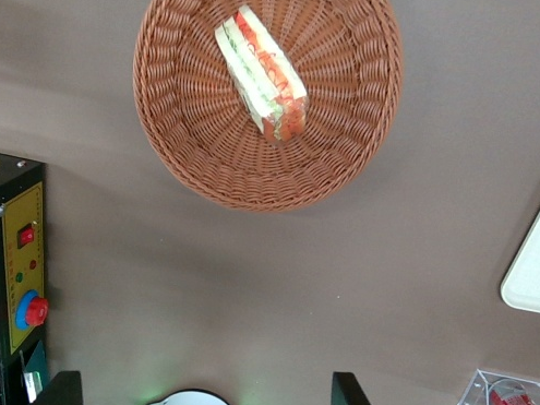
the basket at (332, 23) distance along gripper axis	352 millimetres
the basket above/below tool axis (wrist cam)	Up 243 millimetres
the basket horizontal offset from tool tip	Right 115 millimetres
